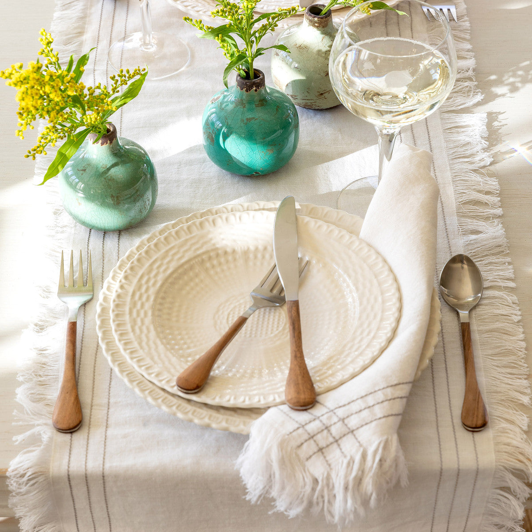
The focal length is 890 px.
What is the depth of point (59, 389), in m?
0.75
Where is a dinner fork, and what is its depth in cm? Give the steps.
Pixel: (69, 386)
Edges: (66, 431), (80, 251)
Span in the image = sqrt((80 - 66)^2 + (431 - 251)^2) = 181 px
Physical span ≈ 15.2 cm
Depth = focal length * physical span / span in the image = 890 * 15.2 / 181 = 74.7 cm
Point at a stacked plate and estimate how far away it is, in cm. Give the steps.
Pixel: (218, 290)
Edges: (99, 327), (436, 298)
Span in the image = sqrt((436 - 99)^2 + (327 - 298)^2) = 338 px
Physical span ≈ 29.4 cm
Depth = focal length * physical span / span in the image = 890 * 29.4 / 338 = 77.4 cm
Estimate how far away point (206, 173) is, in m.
0.95
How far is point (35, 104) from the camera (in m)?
0.73
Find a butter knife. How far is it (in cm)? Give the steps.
Pixel: (291, 285)
Edges: (283, 200), (302, 409)
Span in the image = sqrt((302 - 283)^2 + (409 - 200)^2) = 210 px
Physical span ≈ 18.1 cm
Depth = focal length * physical span / span in the image = 890 * 18.1 / 210 = 76.7 cm
